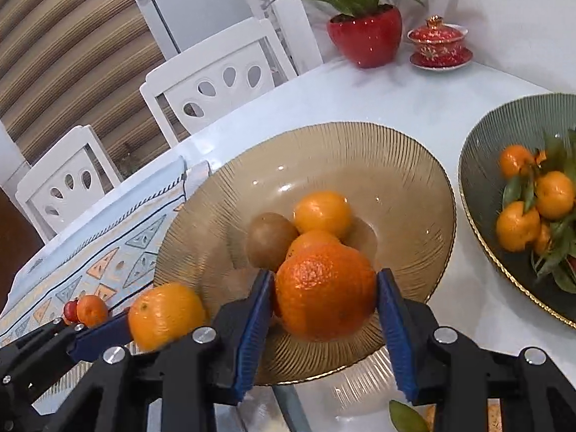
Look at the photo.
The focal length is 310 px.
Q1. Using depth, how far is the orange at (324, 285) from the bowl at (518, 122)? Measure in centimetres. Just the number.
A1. 27.3

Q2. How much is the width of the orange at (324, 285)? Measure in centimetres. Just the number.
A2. 3.7

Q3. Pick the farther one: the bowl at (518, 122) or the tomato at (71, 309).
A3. tomato

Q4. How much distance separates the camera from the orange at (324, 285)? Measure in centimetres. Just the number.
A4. 10.4

